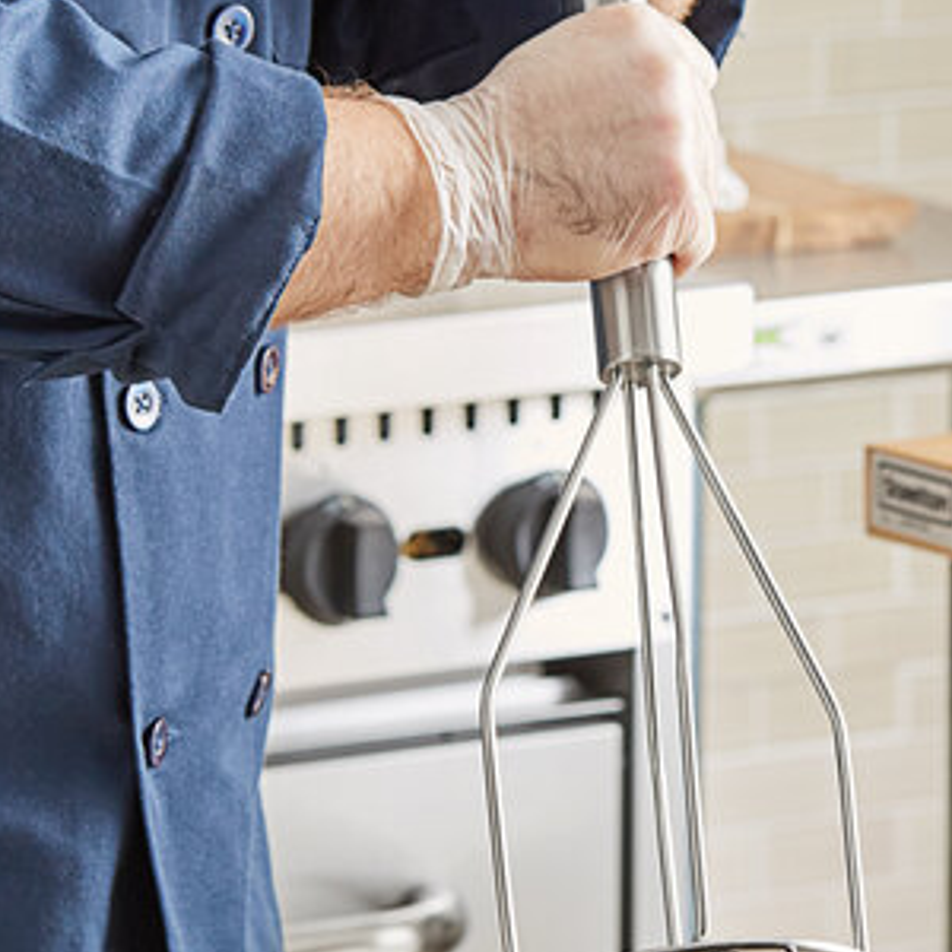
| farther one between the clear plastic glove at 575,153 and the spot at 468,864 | The spot at 468,864. |
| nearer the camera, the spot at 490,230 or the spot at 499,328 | The spot at 490,230. |
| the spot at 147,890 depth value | 1.8 meters. |
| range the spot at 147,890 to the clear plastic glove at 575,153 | 0.3 meters. |
